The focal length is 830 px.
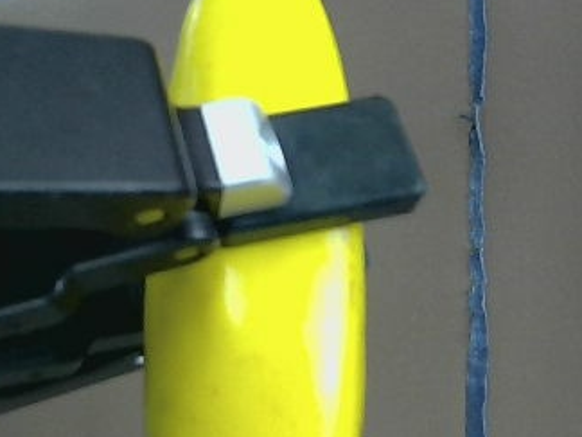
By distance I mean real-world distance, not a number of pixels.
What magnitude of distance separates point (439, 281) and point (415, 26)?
12.6cm

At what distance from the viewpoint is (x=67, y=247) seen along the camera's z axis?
0.454ft

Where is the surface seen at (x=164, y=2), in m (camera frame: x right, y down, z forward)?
(-0.075, -0.129, 0.486)

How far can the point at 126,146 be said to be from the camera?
5.06 inches

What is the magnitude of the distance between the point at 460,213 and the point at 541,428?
0.100 m

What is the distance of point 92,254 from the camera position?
140 millimetres

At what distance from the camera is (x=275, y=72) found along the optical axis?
161mm

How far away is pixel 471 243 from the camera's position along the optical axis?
40.2 centimetres

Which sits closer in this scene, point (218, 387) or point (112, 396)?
point (218, 387)

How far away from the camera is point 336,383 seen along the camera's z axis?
0.151 meters

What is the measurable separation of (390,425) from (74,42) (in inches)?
12.61

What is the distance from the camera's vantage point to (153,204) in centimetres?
13.0

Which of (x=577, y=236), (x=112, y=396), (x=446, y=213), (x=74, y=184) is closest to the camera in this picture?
(x=74, y=184)

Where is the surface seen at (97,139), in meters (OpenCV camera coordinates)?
(-0.030, -0.012, 0.126)

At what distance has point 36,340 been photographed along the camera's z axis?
6.33 inches

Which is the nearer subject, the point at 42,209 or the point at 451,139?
the point at 42,209

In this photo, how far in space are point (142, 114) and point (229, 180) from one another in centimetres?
1.9

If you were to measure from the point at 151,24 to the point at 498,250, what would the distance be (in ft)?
0.784

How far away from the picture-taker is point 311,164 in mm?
151

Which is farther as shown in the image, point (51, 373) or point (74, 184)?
point (51, 373)

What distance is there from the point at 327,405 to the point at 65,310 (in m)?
0.049

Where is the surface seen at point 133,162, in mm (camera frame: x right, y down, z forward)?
(-24, -9, 128)

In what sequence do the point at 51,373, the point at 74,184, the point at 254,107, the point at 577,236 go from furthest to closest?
the point at 577,236 > the point at 51,373 > the point at 254,107 > the point at 74,184
